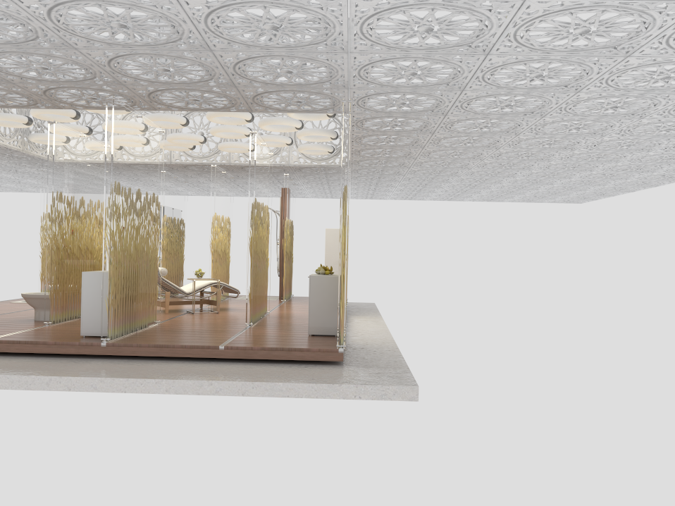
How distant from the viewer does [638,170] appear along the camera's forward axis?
40.8ft

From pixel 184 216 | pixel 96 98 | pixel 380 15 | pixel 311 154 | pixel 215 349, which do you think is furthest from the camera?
pixel 184 216

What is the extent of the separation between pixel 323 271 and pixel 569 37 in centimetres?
383

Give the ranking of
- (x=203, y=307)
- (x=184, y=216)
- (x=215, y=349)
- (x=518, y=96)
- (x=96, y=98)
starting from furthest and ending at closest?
(x=184, y=216) > (x=203, y=307) > (x=96, y=98) > (x=518, y=96) > (x=215, y=349)

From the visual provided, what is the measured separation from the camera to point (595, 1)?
4.39 m

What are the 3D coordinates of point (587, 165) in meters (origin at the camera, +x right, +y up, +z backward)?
(4.80, 1.68, -12.03)

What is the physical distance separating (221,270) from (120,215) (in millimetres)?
5562

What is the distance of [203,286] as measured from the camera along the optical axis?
1022 centimetres

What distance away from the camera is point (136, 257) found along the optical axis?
291 inches

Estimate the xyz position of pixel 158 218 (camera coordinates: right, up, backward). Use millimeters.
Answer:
(-2355, 450, -8220)

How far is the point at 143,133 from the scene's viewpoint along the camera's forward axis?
7536 millimetres

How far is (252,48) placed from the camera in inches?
218

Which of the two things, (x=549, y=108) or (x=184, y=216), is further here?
(x=184, y=216)

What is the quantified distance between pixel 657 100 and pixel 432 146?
3.79 meters

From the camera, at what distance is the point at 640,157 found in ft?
35.8

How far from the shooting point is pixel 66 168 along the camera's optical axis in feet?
27.1

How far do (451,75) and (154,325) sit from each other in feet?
15.8

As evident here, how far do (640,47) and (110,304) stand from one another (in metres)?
5.62

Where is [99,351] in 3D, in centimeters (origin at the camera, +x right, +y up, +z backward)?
(-248, -103, -650)

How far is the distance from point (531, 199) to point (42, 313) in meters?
14.5

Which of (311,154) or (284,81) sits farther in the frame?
(311,154)

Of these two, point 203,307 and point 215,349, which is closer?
point 215,349

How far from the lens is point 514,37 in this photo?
514cm
